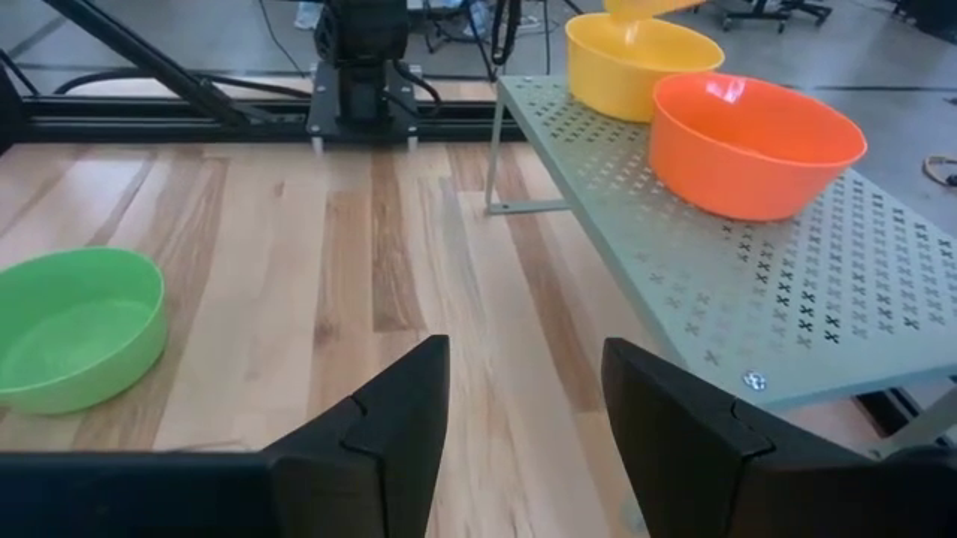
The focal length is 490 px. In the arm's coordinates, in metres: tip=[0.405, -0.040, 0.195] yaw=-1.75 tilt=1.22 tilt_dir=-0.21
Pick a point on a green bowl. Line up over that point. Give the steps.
Green bowl: pixel (81, 296)
Spot straight below the gripper: below the image
Error right in the image: about -0.288 m
Error up in the image: about 0.181 m
Image right, in the arm's axes = (cos(yaw), sin(yaw)) = (cos(-1.75), sin(-1.75)) = (-0.178, -0.984)
Image up, in the arm's axes = (-sin(yaw), cos(yaw)) = (0.984, -0.178)
Move = error right * image right + error up * image up = -0.288 * (-0.178, -0.984) + 0.181 * (0.984, -0.178) = (0.229, 0.251) m
Target = tip + move = (0.405, -0.040) + (0.229, 0.251) = (0.634, 0.211) m
Distance to move = sqrt(0.229^2 + 0.251^2) = 0.340 m
Lined up before the move (within 0.02 m)? 0.340 >= 0.02, so no
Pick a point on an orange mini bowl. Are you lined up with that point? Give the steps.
Orange mini bowl: pixel (752, 117)
Spot straight below the gripper: below the image
Error right in the image: about 0.172 m
Error up in the image: about 0.241 m
Image right, in the arm's axes = (cos(yaw), sin(yaw)) = (cos(-1.75), sin(-1.75)) = (-0.178, -0.984)
Image up, in the arm's axes = (-sin(yaw), cos(yaw)) = (0.984, -0.178)
Move = error right * image right + error up * image up = 0.172 * (-0.178, -0.984) + 0.241 * (0.984, -0.178) = (0.207, -0.212) m
Target = tip + move = (0.405, -0.040) + (0.207, -0.212) = (0.612, -0.252) m
Distance to move = sqrt(0.207^2 + (-0.212)^2) = 0.296 m
Lined up (within 0.02 m)? 0.296 >= 0.02, so no
